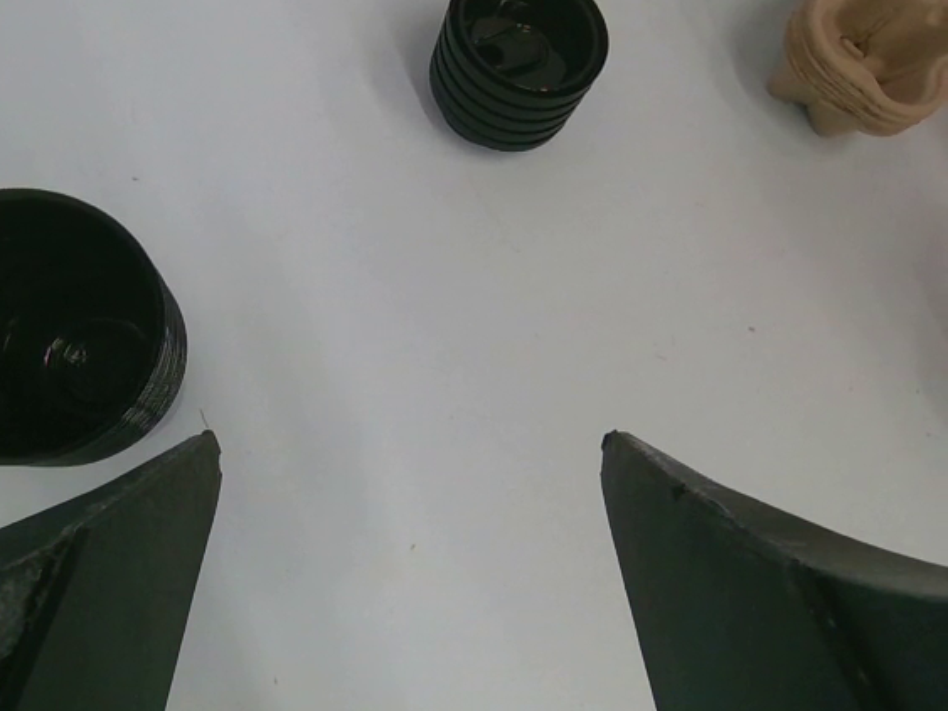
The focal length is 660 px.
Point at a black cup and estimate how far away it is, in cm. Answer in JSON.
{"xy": [519, 56], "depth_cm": 36.5}
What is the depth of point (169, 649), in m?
0.120
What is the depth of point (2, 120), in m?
0.349
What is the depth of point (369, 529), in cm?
35.2
